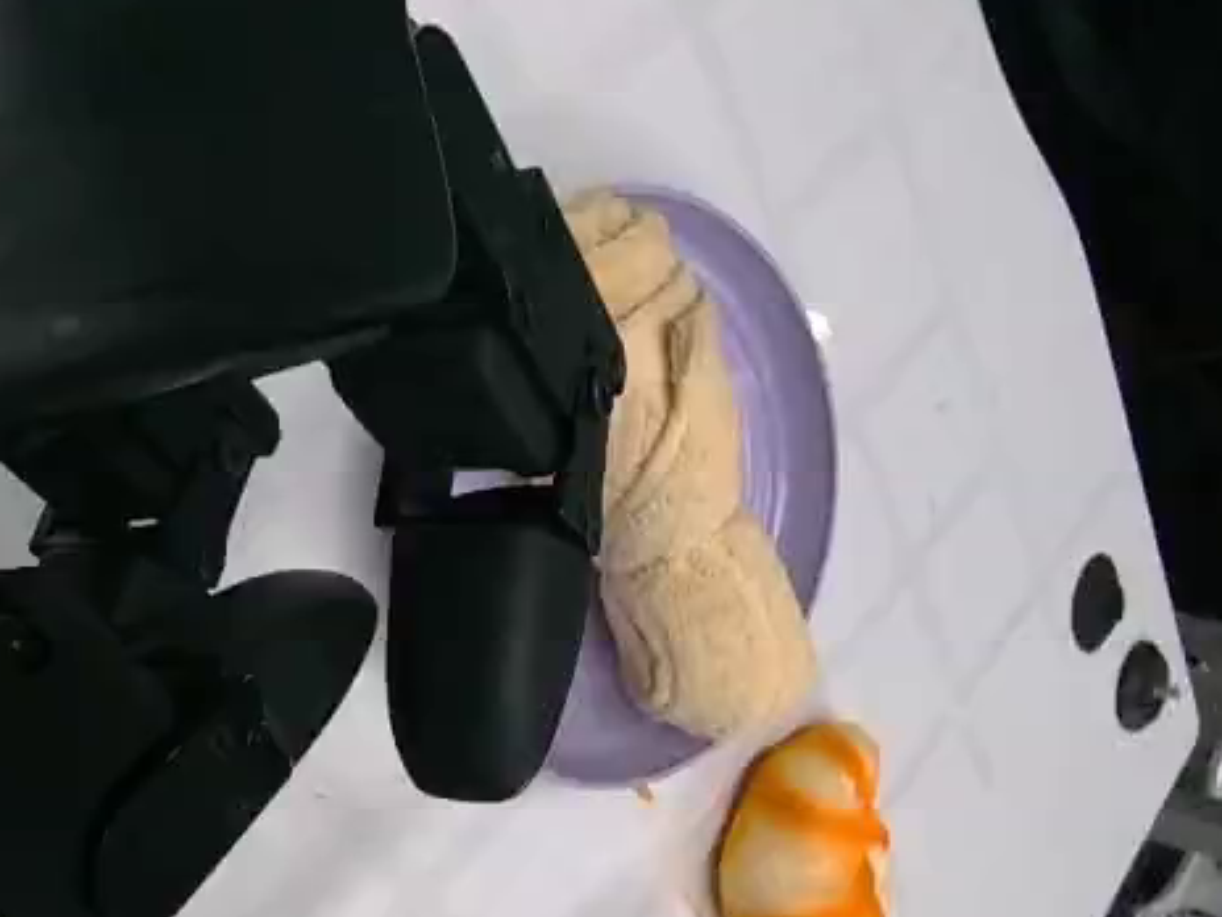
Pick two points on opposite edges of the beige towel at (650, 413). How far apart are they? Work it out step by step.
True size ≈ 18.1 cm
Endpoints: (591, 197), (736, 730)
Size in pixels = sqrt((736 - 591)^2 + (730 - 197)^2) = 552 px
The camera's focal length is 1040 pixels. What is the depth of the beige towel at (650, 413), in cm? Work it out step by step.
Distance from the camera = focal length * true size / size in pixels = 1040 * 18.1 / 552 = 34.1 cm
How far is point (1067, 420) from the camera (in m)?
0.551
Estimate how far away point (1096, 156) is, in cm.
74.9
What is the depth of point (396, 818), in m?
0.332
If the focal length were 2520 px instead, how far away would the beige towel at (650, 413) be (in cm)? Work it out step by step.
Distance from the camera = focal length * true size / size in pixels = 2520 * 18.1 / 552 = 82.6 cm
